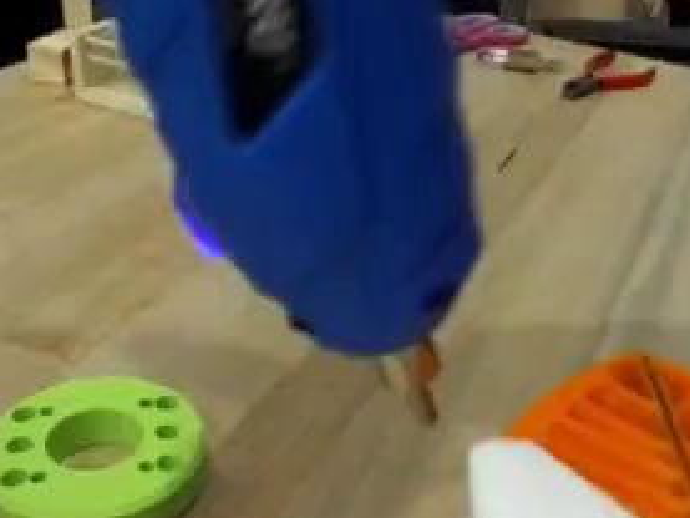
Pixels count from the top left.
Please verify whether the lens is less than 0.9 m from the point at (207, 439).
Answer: yes
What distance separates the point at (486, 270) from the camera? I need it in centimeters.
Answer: About 54.7 cm.
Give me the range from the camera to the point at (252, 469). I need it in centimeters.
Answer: About 39.3 cm.
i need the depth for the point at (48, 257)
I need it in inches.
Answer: About 21.1 in from the camera.
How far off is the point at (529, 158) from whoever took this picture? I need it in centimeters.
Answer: Roughly 69.5 cm.
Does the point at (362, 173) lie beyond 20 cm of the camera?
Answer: no
